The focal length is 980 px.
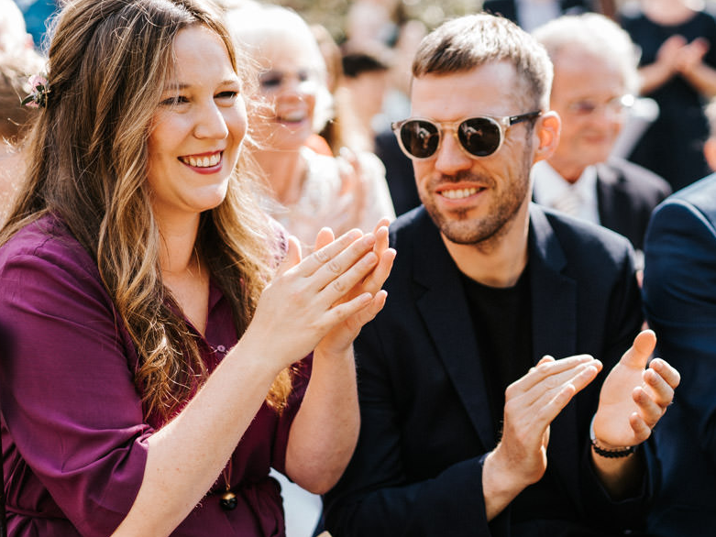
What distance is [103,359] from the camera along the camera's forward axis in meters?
2.04

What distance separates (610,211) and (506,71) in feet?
5.93

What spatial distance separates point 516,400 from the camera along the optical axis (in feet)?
7.53

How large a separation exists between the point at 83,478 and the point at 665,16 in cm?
603

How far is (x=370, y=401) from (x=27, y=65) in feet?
5.47

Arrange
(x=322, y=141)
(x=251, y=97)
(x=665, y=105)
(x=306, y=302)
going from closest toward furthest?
(x=306, y=302) < (x=251, y=97) < (x=322, y=141) < (x=665, y=105)

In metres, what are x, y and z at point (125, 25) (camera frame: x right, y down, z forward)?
(-0.52, -0.55, 2.22)

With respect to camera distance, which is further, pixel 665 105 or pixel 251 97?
pixel 665 105

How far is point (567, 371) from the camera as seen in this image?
2.26 metres

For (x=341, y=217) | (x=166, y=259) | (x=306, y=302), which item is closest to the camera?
(x=306, y=302)

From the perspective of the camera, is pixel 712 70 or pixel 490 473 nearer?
pixel 490 473

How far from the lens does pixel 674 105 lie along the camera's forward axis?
667cm

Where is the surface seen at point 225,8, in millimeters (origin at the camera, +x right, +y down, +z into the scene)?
(-339, -664, 2510)

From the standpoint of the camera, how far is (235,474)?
91.2 inches

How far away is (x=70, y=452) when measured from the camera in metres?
1.93

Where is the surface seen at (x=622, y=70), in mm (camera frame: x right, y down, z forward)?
(1258, -946, 4623)

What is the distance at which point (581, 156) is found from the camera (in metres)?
4.43

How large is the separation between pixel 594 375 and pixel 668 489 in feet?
2.78

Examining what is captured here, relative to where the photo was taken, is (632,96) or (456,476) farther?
(632,96)

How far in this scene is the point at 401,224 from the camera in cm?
293

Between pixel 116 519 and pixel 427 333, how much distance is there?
1082mm

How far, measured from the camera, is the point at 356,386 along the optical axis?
8.12 feet

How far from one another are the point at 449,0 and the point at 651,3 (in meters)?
5.60
